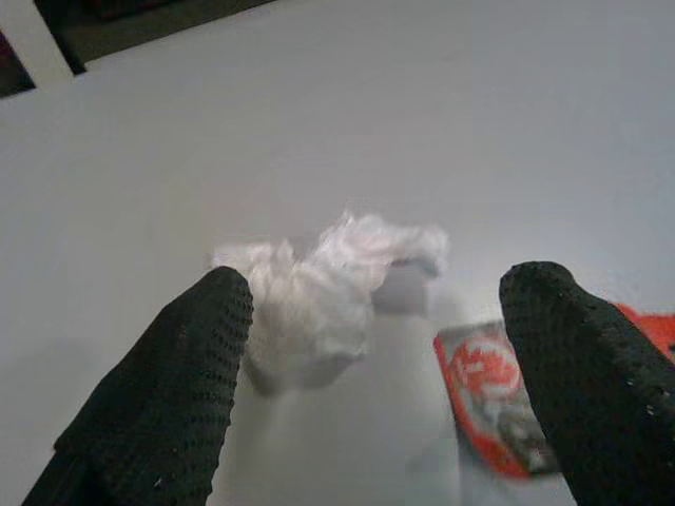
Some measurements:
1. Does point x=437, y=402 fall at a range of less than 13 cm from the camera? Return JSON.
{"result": false}
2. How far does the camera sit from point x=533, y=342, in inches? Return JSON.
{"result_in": 3.4}
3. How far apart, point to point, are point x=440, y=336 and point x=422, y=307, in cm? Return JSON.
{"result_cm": 1.5}
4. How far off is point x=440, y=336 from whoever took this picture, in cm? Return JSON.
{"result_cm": 18.3}
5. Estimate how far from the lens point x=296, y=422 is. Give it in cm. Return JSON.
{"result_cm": 16.1}
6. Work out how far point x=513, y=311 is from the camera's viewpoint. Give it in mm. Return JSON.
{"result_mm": 97}
